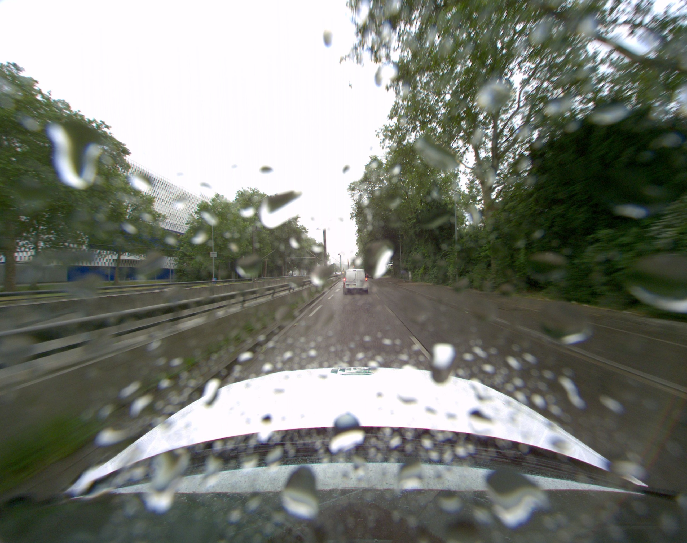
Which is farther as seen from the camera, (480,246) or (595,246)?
(480,246)

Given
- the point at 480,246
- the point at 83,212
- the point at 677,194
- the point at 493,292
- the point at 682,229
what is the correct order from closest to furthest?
the point at 682,229 < the point at 677,194 < the point at 493,292 < the point at 480,246 < the point at 83,212

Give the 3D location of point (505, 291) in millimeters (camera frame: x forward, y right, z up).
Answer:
(15646, 9532, -1288)

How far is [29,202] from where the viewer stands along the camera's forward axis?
24847 millimetres

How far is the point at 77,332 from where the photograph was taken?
960 centimetres

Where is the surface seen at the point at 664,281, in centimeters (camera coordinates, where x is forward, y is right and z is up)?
(723, 888, -32)

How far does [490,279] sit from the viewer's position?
1667 centimetres

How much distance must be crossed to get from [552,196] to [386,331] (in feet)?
29.1

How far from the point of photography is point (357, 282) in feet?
56.4

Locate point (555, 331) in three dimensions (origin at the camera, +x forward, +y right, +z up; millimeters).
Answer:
(6207, 4994, -1458)

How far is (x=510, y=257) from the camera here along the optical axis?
52.5 ft

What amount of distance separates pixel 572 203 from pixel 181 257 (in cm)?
6918

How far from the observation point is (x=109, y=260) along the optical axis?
53003 mm

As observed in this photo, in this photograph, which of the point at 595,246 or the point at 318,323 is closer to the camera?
the point at 318,323

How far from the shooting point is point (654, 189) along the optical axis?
7.75 meters

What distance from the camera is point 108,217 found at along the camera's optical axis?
100.0ft

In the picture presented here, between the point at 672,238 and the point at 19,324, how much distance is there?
62.8 feet

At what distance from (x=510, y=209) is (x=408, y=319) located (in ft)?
35.5

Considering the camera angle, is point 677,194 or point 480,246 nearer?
point 677,194

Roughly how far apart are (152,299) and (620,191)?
65.0 feet

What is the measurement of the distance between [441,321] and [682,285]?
5.82m

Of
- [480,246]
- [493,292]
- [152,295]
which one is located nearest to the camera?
[152,295]

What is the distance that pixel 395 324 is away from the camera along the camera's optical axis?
7.46 m
